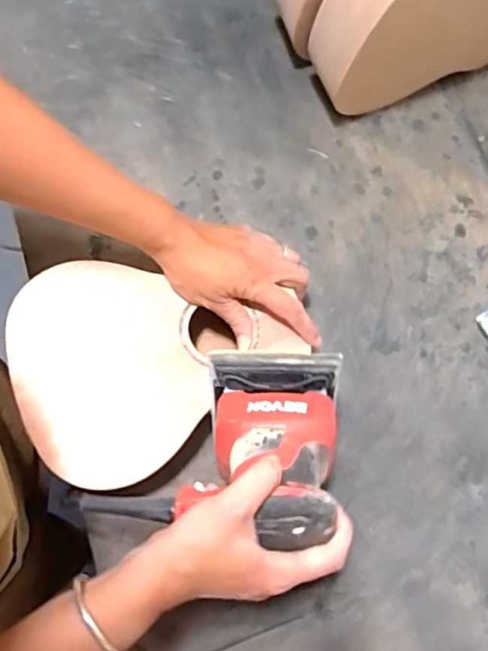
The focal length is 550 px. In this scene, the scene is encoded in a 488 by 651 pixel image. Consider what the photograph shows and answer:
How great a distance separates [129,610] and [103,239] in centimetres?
37.6

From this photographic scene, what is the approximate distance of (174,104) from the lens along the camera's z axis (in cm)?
63.8

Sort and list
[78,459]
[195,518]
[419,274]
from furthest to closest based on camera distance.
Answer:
[419,274] → [78,459] → [195,518]

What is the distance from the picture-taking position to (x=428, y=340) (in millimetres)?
589

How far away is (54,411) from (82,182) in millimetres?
198

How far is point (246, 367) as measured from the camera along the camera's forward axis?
0.447 metres

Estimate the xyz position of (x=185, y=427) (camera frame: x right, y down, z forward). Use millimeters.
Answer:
(-53, 90, 481)

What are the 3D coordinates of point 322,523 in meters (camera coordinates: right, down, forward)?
(0.053, 0.139, 0.387)

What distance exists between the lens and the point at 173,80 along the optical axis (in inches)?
25.26

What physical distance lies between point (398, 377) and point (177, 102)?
39.8cm

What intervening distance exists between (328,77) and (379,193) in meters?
0.135

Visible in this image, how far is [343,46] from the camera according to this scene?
53.7 centimetres

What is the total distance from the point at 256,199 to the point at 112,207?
21.9 cm

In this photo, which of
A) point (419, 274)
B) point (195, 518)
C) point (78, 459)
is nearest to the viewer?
point (195, 518)

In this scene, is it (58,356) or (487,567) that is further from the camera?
(487,567)

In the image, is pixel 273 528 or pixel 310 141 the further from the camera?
pixel 310 141

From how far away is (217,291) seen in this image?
491 millimetres

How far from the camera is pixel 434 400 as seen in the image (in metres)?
0.569

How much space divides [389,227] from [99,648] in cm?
48.4

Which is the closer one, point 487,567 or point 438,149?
point 487,567

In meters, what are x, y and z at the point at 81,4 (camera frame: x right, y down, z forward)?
(-0.194, -0.380, 0.645)

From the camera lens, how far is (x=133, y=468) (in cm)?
46.4

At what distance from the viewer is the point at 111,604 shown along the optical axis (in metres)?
0.342
